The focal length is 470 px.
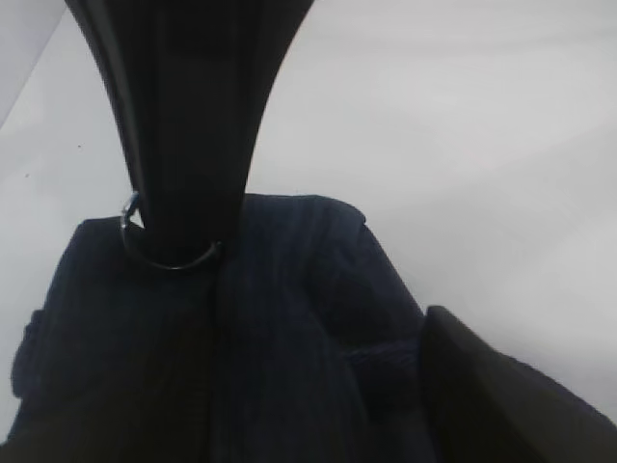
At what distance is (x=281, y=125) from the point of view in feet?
1.146

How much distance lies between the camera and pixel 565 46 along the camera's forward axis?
12.46 inches

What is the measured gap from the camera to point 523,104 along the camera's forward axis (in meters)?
0.306

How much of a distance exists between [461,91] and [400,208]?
3.76 inches

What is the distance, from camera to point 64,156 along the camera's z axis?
0.394 meters

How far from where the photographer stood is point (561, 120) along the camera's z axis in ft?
0.968

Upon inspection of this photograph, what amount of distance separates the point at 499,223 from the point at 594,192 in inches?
2.12

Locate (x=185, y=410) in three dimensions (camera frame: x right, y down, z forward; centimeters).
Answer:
(-2.4, 3.7, 9.2)

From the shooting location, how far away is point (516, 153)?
11.53 inches

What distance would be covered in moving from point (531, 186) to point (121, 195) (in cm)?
28.4

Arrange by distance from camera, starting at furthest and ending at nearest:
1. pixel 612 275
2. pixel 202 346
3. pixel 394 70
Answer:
pixel 394 70 > pixel 612 275 > pixel 202 346

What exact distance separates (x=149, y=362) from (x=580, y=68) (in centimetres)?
32.2

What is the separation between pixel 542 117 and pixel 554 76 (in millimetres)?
33

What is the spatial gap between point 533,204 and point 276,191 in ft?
0.527

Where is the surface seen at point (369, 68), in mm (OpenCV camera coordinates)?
(45, -108, 351)

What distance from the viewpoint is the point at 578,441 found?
6.6 centimetres

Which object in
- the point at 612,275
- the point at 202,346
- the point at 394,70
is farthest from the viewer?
the point at 394,70

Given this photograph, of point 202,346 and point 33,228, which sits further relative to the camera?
point 33,228

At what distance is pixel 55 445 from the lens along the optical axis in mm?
64

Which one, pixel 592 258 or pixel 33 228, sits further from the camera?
pixel 33 228

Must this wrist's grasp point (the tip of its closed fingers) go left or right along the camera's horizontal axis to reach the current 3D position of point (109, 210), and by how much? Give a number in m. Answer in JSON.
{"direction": "left", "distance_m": 0.151}

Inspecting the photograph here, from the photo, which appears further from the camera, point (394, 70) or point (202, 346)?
point (394, 70)

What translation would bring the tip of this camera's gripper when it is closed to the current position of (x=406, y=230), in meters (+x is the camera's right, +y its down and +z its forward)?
(0.057, -0.023, 0.169)

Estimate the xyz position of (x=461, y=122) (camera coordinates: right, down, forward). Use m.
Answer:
(0.100, -0.061, 0.312)

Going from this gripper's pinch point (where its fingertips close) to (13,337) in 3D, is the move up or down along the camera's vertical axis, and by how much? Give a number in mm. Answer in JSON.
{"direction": "down", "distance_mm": 52}

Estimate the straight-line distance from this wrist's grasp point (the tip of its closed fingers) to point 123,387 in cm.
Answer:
5.2

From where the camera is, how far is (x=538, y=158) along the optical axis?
28.8cm
